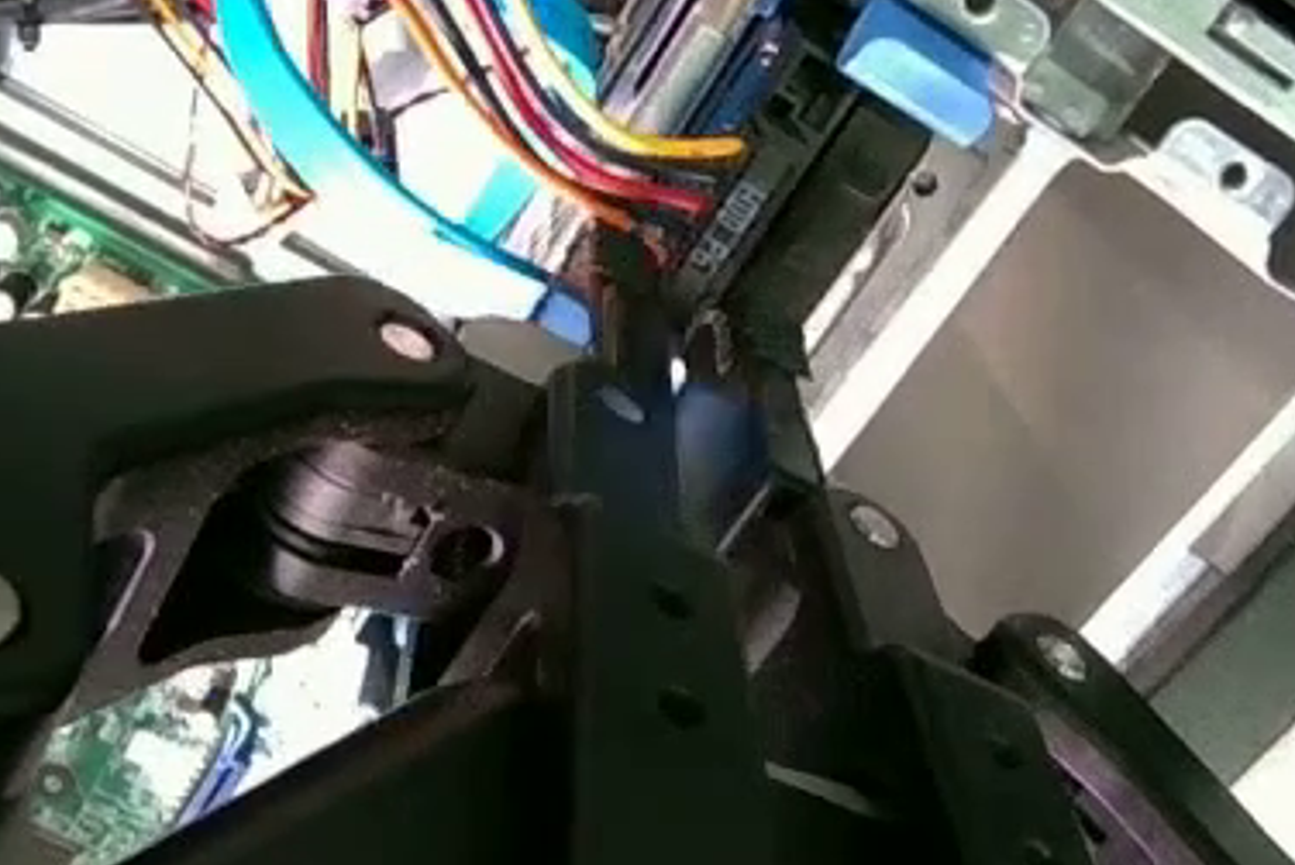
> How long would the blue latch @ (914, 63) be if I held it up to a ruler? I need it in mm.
18 millimetres
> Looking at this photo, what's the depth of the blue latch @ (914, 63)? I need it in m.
0.144 metres
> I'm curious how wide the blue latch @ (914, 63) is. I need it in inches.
0.4 inches
